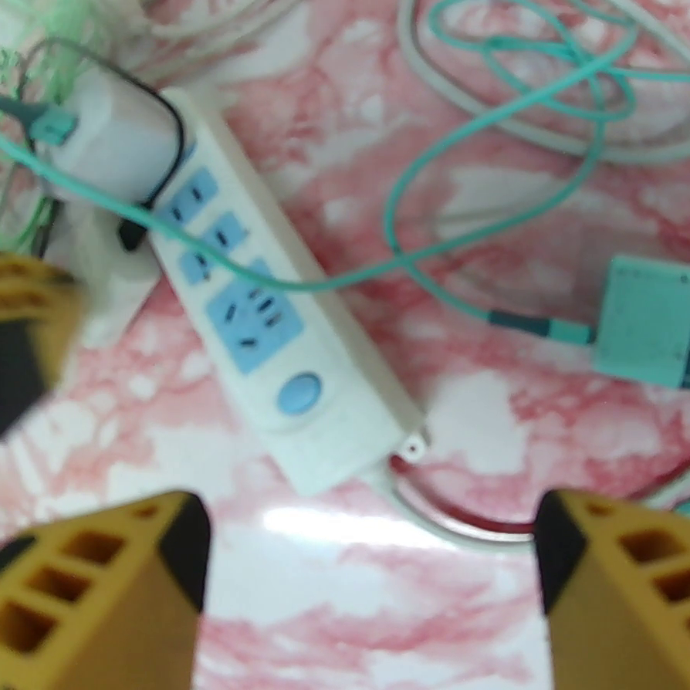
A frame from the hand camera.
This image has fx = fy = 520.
Q1. How far left or right should I steer the arm to line up with the plug at (661,323) in centimeters?
A1. 9.1 cm to the right.

Q2. vertical distance from gripper axis to the plug at (661,323) (tool frame) in centimeters?
A2. You need 0.4 cm up.

Q3. The gripper needs to line up with the power strip at (301,370); what side-to-side move does that take in centimeters?
A3. Approximately 2.7 cm to the left.

Q4. how far forward must the claw go to be level with the plug at (661,323)
In centimeters, please.
A4. Still 6.4 cm.

Q5. Ignoring left-right and up-down, how far ahead of the fingers along the approach axis is the power strip at (301,370) in centimeters?
A5. Around 8.8 cm forward.

